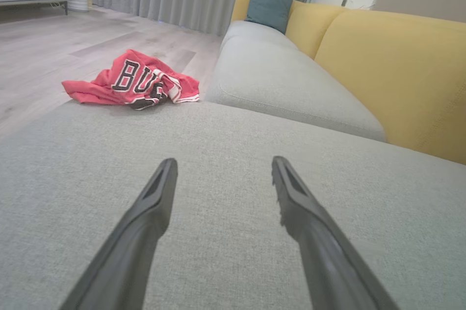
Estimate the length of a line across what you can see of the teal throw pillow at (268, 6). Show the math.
Physical size ~ 42.6 cm
Endpoints: (250, 1), (288, 13)
Size in the image = sqrt((288 - 250)**2 + (13 - 1)**2) = 40 px
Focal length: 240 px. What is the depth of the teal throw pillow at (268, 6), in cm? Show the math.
Distance from the camera = focal length * physical size / size in the image = 240 * 42.6 / 40 = 255.6 cm
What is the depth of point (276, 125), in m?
0.46
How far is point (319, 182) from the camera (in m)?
0.32
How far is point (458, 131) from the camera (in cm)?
61.6
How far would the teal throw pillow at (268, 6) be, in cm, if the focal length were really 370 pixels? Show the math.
Distance from the camera = focal length * physical size / size in the image = 370 * 42.6 / 40 = 394.1 cm
